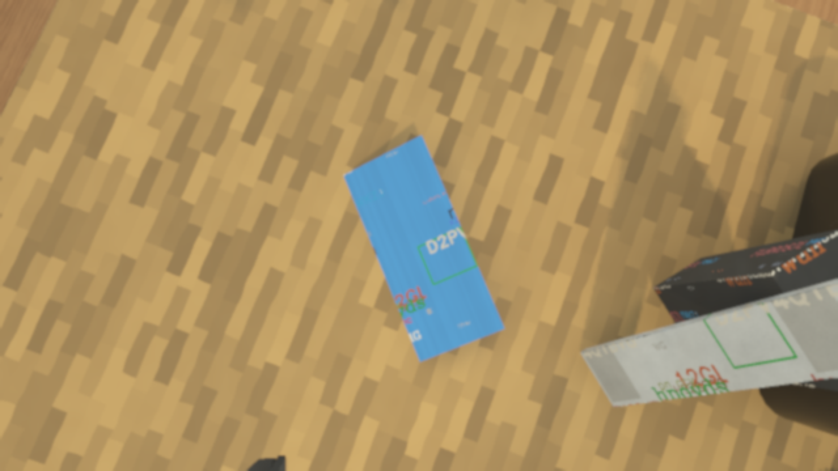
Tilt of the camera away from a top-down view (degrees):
7
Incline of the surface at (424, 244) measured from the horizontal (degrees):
22
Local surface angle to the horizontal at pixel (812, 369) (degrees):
67
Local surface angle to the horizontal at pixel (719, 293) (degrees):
90
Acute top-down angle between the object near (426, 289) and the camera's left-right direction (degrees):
67
